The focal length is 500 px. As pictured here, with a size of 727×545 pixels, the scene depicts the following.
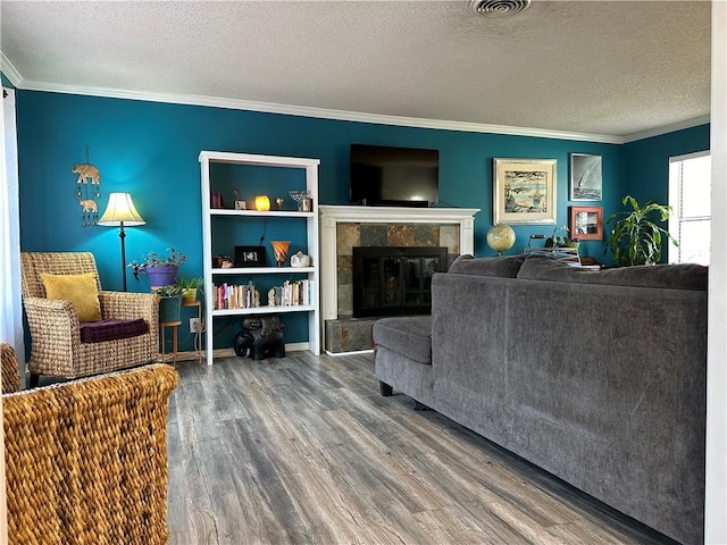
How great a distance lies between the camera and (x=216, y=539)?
1734 millimetres

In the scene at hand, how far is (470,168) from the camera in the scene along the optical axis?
6000mm

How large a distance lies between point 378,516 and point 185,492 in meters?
0.82

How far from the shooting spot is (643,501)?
1.66 meters

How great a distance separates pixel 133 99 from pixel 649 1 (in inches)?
161

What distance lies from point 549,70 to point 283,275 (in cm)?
307

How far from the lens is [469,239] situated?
5.70 m

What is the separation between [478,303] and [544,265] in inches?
16.5

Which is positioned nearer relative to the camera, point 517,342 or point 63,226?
point 517,342

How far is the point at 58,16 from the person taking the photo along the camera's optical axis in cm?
304

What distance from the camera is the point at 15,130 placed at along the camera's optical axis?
379 centimetres

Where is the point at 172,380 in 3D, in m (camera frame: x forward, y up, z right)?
(1.16, -0.25, -0.45)

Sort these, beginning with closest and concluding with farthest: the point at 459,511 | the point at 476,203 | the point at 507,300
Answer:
the point at 459,511
the point at 507,300
the point at 476,203

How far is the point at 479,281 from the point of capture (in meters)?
2.45

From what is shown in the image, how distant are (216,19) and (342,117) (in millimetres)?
2301

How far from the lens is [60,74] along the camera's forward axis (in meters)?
4.02

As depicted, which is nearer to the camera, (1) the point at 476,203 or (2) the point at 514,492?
(2) the point at 514,492

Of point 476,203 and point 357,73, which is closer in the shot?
point 357,73

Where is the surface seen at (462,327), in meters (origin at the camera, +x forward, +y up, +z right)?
(2.56, -0.28, 0.51)

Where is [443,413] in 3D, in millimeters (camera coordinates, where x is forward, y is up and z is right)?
(2760, -784, 444)

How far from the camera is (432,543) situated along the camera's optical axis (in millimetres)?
1703

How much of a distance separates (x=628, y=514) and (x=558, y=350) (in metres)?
0.61

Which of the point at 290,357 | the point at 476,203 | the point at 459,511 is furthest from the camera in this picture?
the point at 476,203
